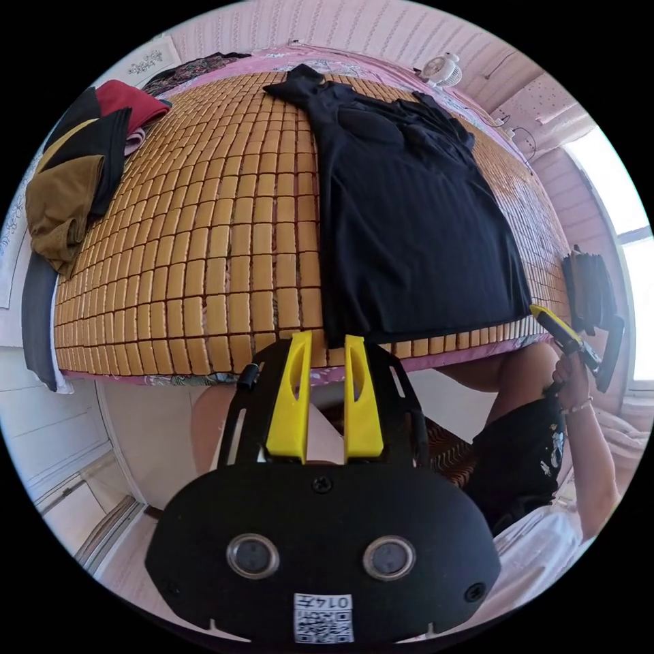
Q1. How far away does the surface at (471, 274) sit from the point where this was shot? Report lengths in cm.
A1. 22.5

Q2. Distance of the surface at (471, 274) relative to the surface at (473, 465)? Report lengths in cm.
A2. 36.7

Q3. Give the depth of the surface at (390, 347) relative to the camera. Report lengths in cm.
A3. 21.0

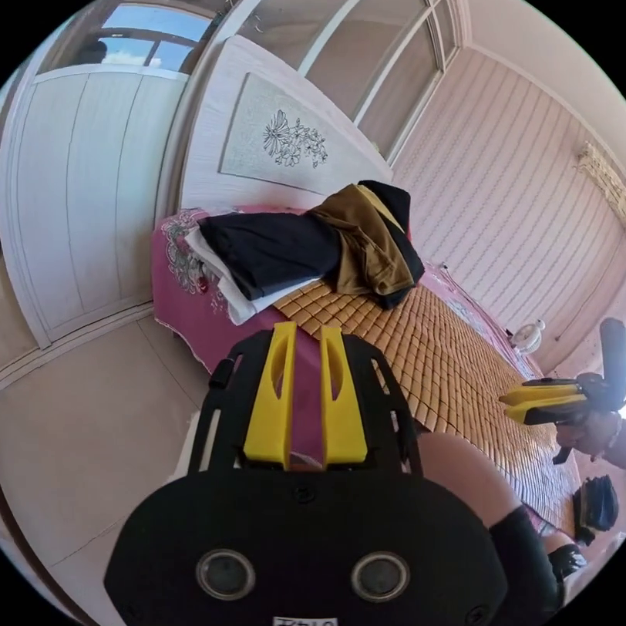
Q4. How far away does the surface at (486, 219) sit from the point where this was shot? Report lengths in cm.
A4. 146.7

Q5. Distance of the surface at (486, 219) relative to the surface at (222, 196)? Report lengths in cm.
A5. 207.6

Q6. Give the depth of the surface at (287, 155) relative to the camera. Report lengths in cm.
A6. 73.2

